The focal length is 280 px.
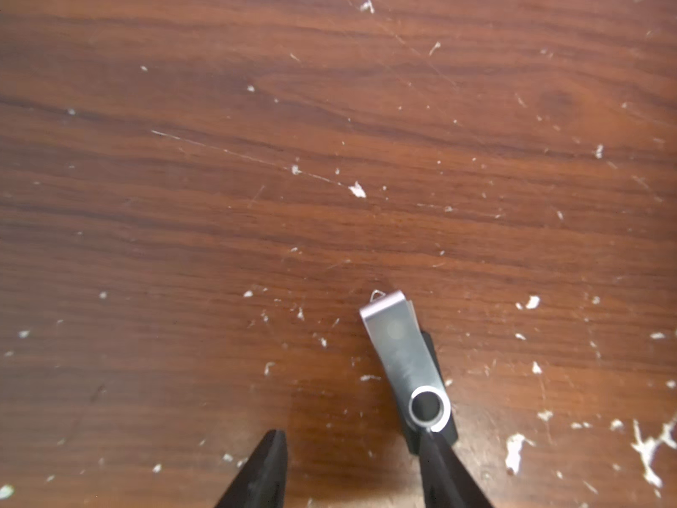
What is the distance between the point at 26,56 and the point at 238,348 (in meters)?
0.124

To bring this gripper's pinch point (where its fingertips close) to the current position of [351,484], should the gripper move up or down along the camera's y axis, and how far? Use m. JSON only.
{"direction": "down", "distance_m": 0.023}

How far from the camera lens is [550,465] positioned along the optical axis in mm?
102

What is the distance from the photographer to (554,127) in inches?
4.48

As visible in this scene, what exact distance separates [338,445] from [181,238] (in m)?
0.092

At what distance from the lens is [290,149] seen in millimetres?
113

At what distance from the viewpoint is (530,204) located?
0.111m

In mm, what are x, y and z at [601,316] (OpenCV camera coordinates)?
(107, 24, 108)

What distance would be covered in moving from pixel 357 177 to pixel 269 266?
0.046 metres

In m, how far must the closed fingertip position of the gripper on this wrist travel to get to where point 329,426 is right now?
0.014

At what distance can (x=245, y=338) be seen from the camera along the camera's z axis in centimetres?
10.5

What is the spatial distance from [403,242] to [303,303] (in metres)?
0.044

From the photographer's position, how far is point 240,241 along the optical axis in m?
0.109

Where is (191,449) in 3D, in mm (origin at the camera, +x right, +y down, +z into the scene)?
(-52, 66, 101)

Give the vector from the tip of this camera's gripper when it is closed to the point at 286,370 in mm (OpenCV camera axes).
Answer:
(-25, -16, 12)

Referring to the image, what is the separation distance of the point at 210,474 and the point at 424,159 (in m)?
0.135

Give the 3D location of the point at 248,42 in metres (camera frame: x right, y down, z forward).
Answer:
(-0.034, -0.075, 0.116)

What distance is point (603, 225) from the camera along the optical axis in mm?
111

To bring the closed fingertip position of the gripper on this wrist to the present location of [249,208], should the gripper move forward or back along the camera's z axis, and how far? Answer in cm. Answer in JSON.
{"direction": "forward", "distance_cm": 1.9}

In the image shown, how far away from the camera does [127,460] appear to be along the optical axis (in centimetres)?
10.1

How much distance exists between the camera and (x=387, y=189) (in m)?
0.111

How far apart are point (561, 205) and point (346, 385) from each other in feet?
0.356
